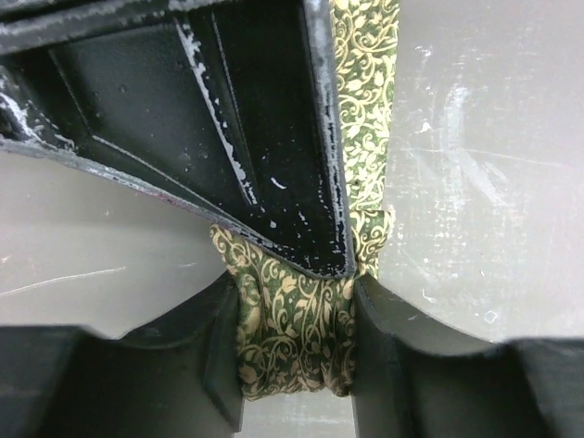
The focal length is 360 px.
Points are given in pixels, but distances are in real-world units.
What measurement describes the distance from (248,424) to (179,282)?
0.073 m

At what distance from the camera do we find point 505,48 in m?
0.141

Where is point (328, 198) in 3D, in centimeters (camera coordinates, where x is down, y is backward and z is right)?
(-0.5, -9.4, 0.9)

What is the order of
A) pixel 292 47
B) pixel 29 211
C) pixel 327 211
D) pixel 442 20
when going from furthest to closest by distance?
pixel 29 211, pixel 442 20, pixel 327 211, pixel 292 47

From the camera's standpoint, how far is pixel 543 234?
14.7cm

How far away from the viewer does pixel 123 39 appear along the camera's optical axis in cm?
7.0

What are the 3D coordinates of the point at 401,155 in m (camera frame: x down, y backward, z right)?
(-0.026, -0.148, 0.045)

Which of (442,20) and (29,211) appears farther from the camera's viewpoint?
(29,211)

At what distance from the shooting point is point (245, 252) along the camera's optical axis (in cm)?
11.6

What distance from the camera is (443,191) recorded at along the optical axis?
0.148 m

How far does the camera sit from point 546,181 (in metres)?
0.145

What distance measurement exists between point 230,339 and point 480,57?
0.140 m

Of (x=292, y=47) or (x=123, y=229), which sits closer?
(x=292, y=47)

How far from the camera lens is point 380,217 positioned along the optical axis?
0.116 metres

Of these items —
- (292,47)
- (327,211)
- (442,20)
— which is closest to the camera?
(292,47)

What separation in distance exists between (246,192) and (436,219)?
92 millimetres

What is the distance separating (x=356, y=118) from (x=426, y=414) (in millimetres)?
92

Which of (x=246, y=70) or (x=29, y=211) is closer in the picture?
(x=246, y=70)

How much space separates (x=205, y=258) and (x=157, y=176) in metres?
0.077

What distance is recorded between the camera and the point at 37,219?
0.163 m

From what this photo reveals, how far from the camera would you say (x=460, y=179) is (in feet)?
0.483

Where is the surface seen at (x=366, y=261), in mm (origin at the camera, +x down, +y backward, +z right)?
(14, -117, 24)

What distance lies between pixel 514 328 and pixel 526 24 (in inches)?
4.86
